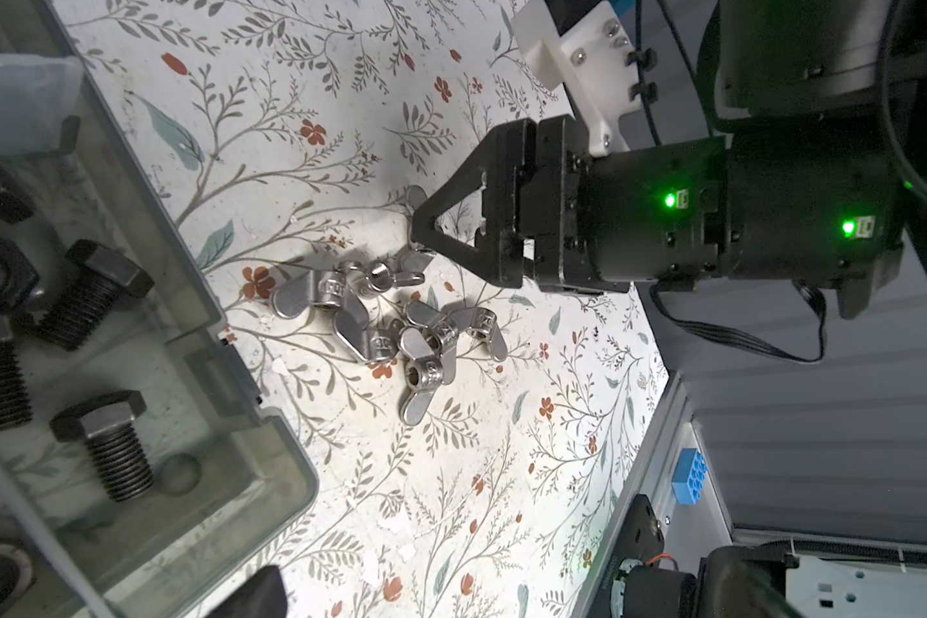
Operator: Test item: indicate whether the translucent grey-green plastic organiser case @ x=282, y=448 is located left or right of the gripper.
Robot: left
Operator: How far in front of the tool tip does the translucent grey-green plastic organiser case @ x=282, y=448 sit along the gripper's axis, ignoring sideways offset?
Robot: 7 cm
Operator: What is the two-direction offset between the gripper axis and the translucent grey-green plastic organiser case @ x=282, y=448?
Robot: left 8 cm, down 2 cm
